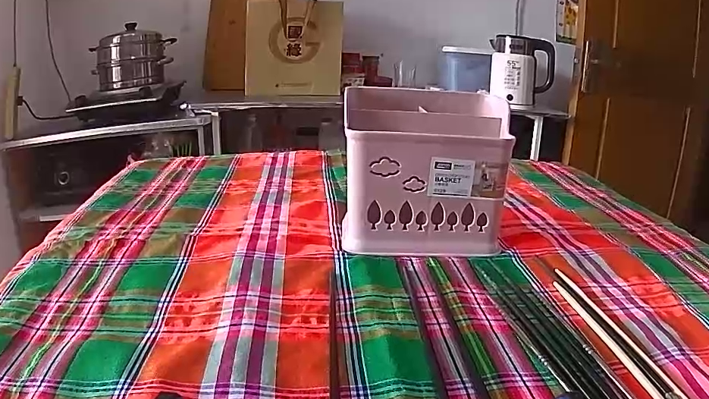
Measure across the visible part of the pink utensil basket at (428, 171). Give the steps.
Physical size ≈ 14.1 cm
Edges: (347, 171), (507, 174)
Size in pixels = √((507 − 347)² + (174 − 171)²) = 160 px
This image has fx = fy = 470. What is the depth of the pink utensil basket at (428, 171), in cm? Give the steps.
Distance = focal length × physical size ÷ size in pixels = 470 × 14.1 ÷ 160 = 41.4 cm
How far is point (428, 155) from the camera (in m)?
0.384
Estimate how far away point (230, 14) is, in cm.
147.5
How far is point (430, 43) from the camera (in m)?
1.667
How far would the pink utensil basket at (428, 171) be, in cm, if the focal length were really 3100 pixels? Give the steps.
Distance = focal length × physical size ÷ size in pixels = 3100 × 14.1 ÷ 160 = 273.2 cm
